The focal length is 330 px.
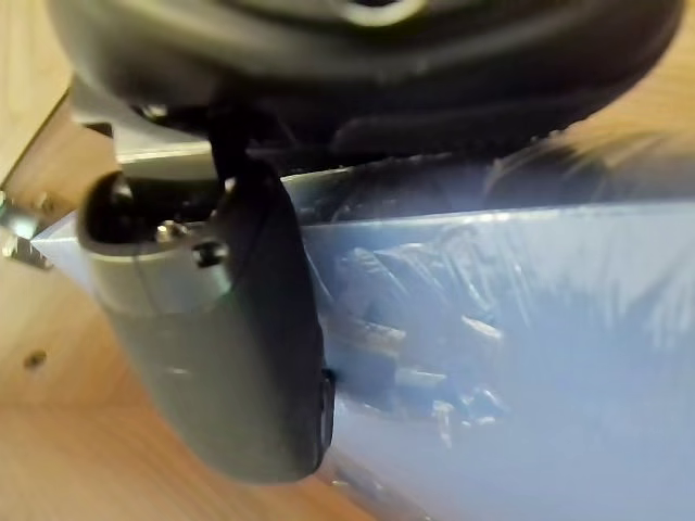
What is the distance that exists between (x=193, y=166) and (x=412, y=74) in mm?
35

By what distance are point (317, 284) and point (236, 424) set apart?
0.121ft

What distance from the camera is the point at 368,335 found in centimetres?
9.0

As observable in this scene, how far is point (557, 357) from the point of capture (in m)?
0.068

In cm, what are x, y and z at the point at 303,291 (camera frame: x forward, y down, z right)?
(7.2, 0.6, -1.1)

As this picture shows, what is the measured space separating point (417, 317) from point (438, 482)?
0.316 ft

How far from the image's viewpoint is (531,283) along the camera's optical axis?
0.060 metres

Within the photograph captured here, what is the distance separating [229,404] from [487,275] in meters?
0.058

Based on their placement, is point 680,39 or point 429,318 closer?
point 429,318

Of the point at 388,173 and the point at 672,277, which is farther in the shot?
the point at 388,173

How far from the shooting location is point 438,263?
6.6 centimetres

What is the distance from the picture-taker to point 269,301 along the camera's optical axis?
0.201 feet

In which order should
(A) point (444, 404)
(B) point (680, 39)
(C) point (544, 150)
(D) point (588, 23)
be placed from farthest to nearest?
(B) point (680, 39), (A) point (444, 404), (C) point (544, 150), (D) point (588, 23)

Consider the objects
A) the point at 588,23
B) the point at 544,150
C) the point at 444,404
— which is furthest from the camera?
the point at 444,404

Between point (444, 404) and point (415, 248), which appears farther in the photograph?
point (444, 404)

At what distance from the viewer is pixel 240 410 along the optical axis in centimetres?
7.0

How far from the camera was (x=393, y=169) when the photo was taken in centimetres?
7.3

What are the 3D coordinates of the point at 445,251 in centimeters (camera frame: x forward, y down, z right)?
(6.4, -0.3, 1.8)

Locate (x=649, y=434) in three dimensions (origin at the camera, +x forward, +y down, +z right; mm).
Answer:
(71, 38, 66)

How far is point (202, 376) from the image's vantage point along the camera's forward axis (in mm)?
62

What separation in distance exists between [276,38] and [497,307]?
6.0cm

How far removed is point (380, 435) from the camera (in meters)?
0.127

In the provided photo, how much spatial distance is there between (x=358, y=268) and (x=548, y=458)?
0.262 ft
